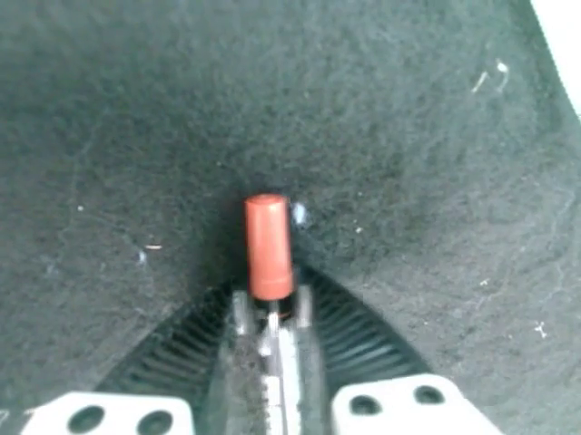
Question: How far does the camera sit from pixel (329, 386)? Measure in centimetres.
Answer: 8.6 centimetres

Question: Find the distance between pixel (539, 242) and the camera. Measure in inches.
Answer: 5.5 inches

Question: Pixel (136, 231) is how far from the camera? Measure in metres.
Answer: 0.115 metres

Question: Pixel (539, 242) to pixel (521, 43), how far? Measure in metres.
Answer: 0.065 metres

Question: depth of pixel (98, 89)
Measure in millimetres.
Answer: 101 millimetres

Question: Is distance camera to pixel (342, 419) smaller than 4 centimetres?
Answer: Nope

